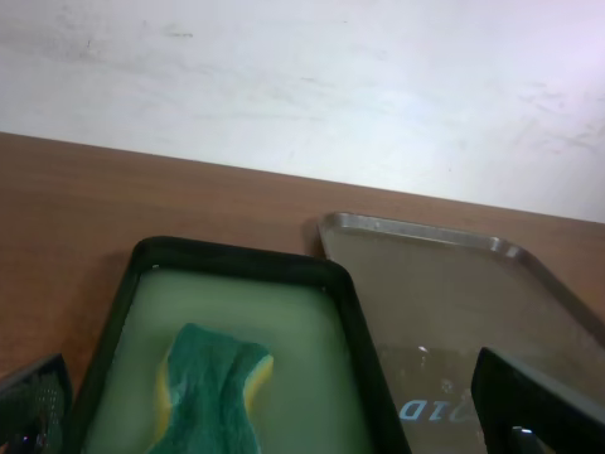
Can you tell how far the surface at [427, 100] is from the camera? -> 621 millimeters.
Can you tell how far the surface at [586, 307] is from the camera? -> 484 millimeters.
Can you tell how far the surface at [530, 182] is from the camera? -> 728 millimeters.
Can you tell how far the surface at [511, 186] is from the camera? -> 727 millimeters.
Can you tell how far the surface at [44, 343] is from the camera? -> 272 millimeters.
